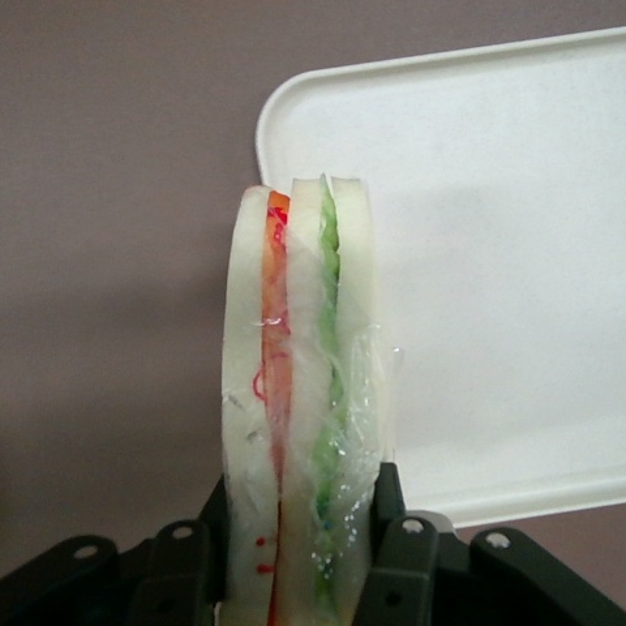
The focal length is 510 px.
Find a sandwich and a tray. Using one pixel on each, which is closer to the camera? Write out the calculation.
Sandwich: pixel (298, 391), depth ≈ 12.7 cm
Tray: pixel (581, 261), depth ≈ 28.8 cm
Comparison: 12.7 < 28.8
Answer: sandwich
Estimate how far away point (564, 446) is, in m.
0.31
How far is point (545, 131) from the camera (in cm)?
27.1
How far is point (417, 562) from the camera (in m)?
0.10
